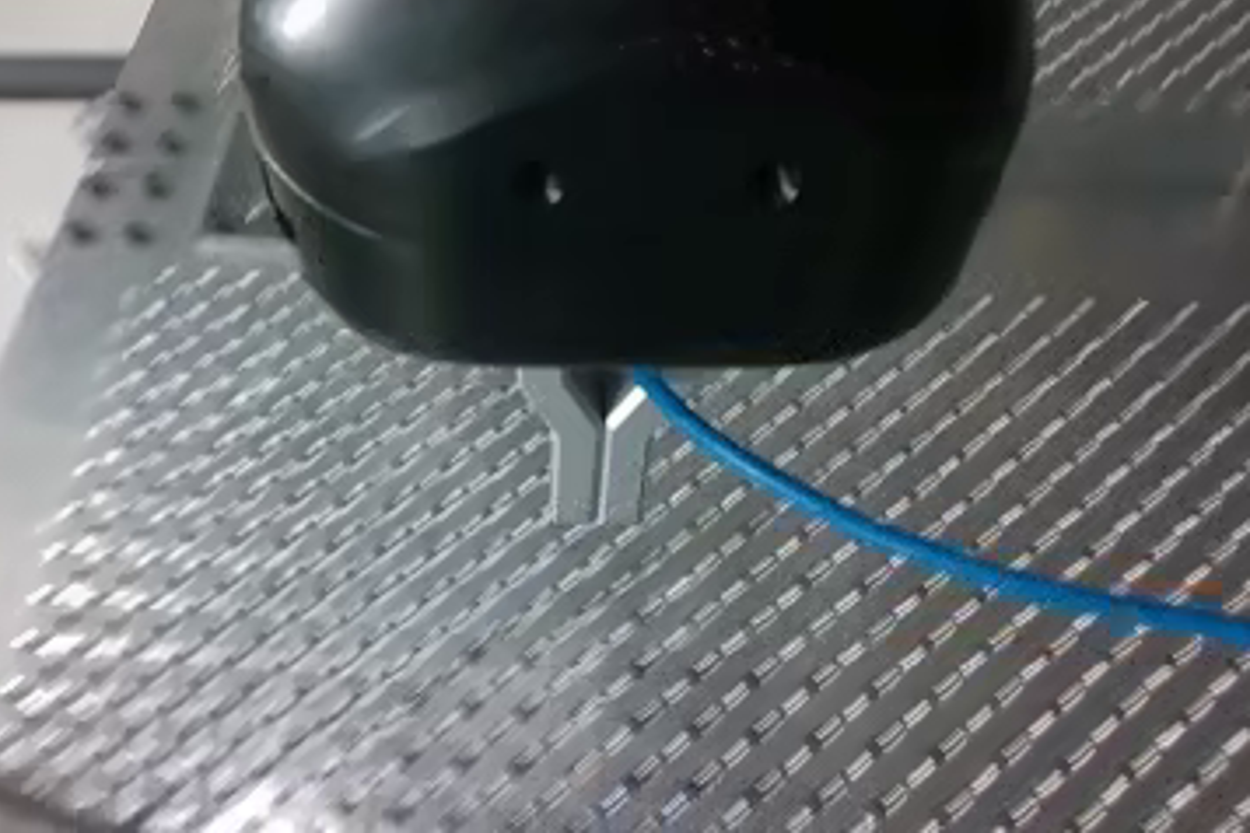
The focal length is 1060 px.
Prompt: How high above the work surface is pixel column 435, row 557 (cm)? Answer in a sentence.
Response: It's 0.0 centimetres up.

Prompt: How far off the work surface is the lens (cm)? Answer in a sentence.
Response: It's 37.2 centimetres up.

